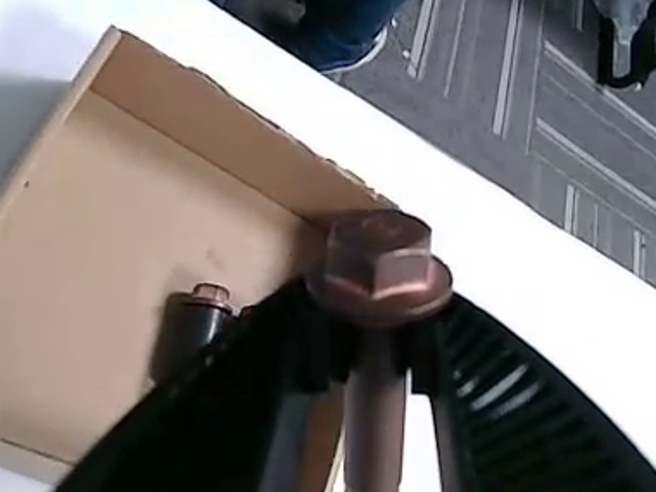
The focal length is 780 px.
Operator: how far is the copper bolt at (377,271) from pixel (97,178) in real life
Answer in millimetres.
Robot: 271 mm
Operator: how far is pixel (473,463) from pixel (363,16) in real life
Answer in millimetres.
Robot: 1274 mm
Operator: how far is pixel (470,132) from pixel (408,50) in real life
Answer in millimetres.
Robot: 227 mm
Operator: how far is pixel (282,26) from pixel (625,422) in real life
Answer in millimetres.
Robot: 1103 mm
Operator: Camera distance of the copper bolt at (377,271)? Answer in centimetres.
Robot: 11.6 cm
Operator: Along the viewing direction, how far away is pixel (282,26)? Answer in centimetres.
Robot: 143.7 cm
